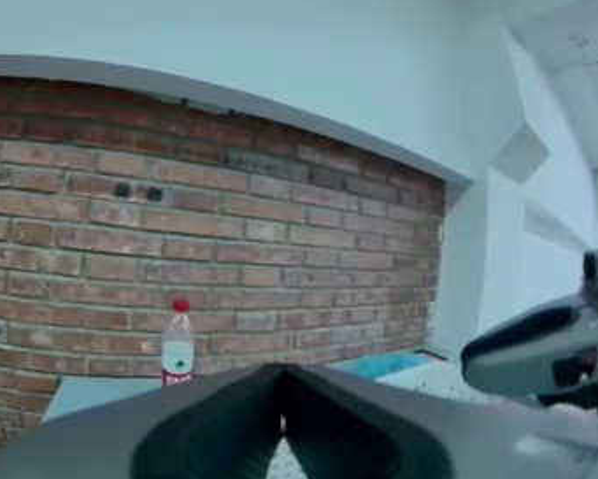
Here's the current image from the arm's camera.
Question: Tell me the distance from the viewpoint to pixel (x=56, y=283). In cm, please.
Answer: 43.9 cm

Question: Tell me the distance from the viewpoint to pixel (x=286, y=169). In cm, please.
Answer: 70.1 cm

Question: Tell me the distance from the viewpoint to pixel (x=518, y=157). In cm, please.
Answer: 89.2 cm

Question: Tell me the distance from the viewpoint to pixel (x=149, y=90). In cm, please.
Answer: 47.9 cm

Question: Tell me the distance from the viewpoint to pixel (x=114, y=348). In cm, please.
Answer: 50.0 cm

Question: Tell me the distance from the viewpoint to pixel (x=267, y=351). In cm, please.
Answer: 68.7 cm

